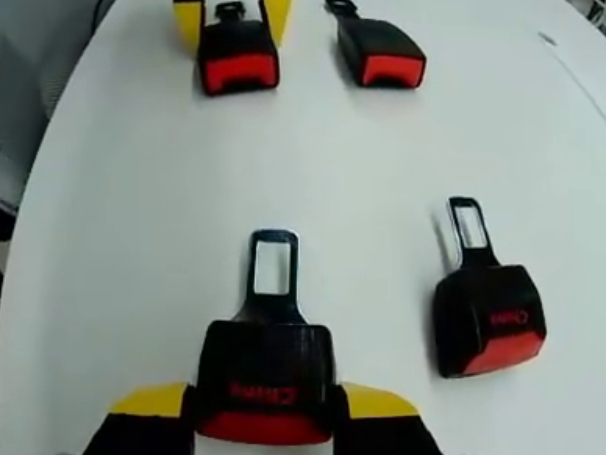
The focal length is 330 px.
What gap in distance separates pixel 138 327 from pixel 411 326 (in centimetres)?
12.8

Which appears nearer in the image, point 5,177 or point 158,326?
point 158,326

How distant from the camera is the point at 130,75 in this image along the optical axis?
8.72 inches

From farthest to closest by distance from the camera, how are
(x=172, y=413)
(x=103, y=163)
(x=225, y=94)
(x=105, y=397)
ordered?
(x=225, y=94), (x=103, y=163), (x=105, y=397), (x=172, y=413)

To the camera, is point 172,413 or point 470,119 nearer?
point 172,413

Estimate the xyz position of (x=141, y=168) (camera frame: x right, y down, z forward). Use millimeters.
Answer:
(-93, -36, 176)

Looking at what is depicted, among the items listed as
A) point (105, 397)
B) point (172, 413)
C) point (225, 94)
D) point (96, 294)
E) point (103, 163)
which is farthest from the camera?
point (225, 94)

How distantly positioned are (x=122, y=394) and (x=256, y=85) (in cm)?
19.7

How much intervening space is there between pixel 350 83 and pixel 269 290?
0.17 metres

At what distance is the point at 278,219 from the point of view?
0.17 m

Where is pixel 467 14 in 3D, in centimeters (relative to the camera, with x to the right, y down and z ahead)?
(24.7, -29.9, 35.6)

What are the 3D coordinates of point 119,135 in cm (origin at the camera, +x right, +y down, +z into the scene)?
(-11.8, -6.3, 18.8)

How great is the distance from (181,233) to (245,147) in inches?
2.55

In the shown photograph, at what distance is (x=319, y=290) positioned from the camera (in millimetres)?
151

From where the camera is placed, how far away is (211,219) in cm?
16.3

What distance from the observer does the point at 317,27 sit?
0.27 metres

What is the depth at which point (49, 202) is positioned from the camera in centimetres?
15.9

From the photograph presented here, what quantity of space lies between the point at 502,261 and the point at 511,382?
0.07 meters

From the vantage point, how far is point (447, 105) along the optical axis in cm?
23.1

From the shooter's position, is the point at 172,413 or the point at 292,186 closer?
the point at 172,413

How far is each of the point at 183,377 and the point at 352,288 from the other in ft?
0.28

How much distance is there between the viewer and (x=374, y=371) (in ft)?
0.44

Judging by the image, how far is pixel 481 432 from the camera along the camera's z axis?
0.12m
